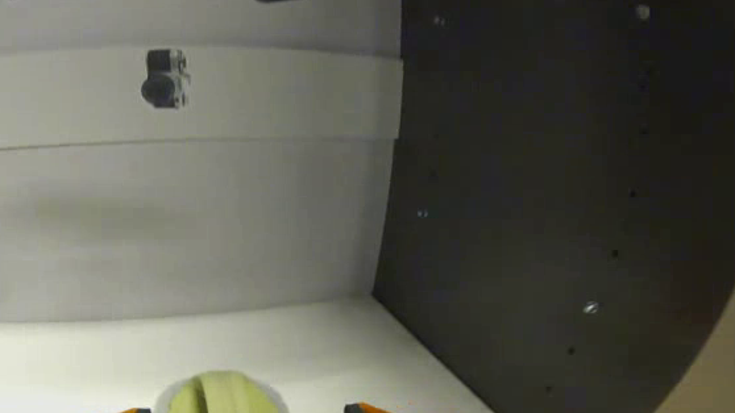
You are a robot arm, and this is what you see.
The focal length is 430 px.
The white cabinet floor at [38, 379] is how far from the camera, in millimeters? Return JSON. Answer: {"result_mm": 195}
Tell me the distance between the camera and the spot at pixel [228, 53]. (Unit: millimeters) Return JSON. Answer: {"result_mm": 269}
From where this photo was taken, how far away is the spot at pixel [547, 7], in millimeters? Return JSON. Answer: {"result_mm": 196}
